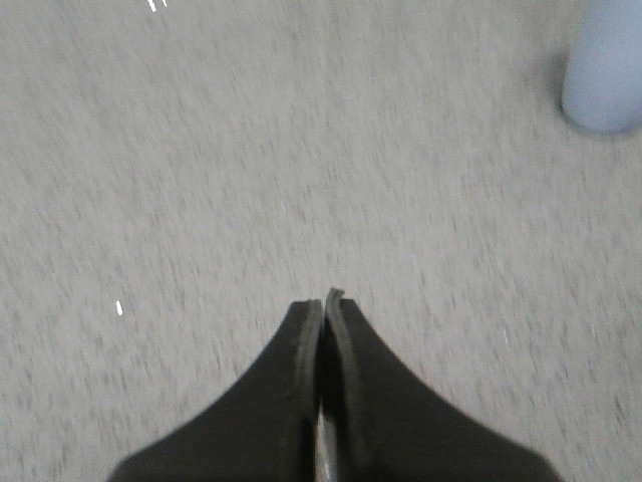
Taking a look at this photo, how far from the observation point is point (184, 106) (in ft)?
1.239

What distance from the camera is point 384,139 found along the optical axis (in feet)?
1.169

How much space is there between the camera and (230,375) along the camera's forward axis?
10.26 inches

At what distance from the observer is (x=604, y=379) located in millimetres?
258

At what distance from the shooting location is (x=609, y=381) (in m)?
0.257

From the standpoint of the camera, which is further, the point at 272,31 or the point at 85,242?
the point at 272,31

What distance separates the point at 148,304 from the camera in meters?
0.284

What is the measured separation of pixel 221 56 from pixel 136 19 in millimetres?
95

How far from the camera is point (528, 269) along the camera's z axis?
0.295 m

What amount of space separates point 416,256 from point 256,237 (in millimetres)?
100

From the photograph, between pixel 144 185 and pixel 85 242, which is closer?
pixel 85 242

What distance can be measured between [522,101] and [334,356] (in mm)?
336

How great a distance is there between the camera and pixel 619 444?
0.785ft

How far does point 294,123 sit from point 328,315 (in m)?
0.271

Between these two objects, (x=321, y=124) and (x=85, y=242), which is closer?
(x=85, y=242)

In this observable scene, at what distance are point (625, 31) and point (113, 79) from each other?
1.183ft

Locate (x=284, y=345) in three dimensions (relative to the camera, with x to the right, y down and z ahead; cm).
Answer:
(-0.7, 2.5, 9.6)

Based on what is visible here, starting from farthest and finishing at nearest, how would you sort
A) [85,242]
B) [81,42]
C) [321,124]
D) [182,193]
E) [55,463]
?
[81,42] > [321,124] > [182,193] > [85,242] > [55,463]

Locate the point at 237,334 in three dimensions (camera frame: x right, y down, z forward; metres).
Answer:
(-0.047, 0.064, 0.273)

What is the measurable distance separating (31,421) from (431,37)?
1.280ft

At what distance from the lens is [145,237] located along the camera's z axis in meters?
0.310

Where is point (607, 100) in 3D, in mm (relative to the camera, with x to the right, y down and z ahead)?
(188, -78, 327)

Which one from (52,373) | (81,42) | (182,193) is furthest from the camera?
(81,42)
